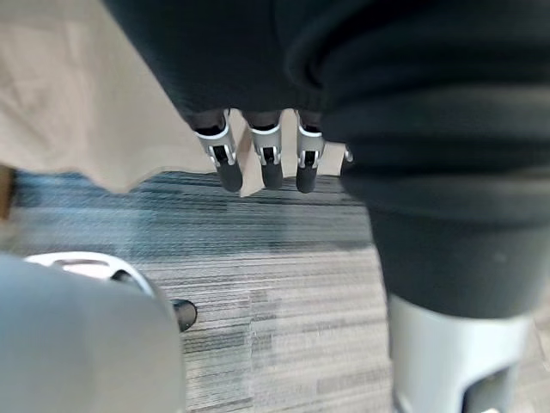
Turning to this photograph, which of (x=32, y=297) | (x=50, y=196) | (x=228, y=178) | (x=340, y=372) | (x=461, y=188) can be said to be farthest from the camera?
(x=340, y=372)

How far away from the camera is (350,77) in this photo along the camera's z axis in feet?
0.185

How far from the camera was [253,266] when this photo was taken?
57.2cm

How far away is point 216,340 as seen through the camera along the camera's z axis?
521 mm

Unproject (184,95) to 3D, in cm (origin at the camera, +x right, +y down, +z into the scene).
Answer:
(-3.2, -3.9, 8.5)

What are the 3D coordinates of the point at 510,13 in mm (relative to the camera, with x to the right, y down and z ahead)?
(35, -31, 39)

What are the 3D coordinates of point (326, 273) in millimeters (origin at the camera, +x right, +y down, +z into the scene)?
(108, 140, 625)

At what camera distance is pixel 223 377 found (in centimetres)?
51.1

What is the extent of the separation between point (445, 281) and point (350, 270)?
24.16 inches

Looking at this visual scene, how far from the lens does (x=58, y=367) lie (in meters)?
0.122

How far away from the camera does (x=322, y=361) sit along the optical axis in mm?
575

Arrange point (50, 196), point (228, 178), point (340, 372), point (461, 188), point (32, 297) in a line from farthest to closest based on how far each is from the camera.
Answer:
point (340, 372), point (50, 196), point (228, 178), point (32, 297), point (461, 188)

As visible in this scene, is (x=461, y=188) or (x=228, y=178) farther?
(x=228, y=178)

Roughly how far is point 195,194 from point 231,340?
0.315m

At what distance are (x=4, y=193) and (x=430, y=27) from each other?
2.201 feet

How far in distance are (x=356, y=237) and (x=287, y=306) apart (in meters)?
0.251

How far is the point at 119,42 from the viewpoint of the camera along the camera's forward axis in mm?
230

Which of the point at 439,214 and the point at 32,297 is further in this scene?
the point at 32,297

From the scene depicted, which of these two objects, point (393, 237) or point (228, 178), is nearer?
point (393, 237)

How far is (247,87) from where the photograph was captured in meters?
0.079

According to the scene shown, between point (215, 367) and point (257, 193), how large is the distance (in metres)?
0.372

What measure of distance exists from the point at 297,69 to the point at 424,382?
0.088m

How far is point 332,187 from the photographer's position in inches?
26.79
